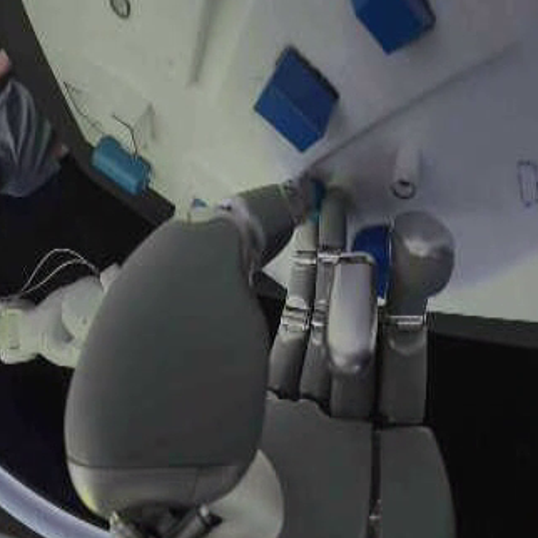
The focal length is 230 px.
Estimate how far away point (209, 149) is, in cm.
13.9
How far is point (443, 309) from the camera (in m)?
0.150
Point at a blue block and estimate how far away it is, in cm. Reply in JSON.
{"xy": [298, 99], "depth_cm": 5.8}
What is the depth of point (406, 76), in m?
0.045
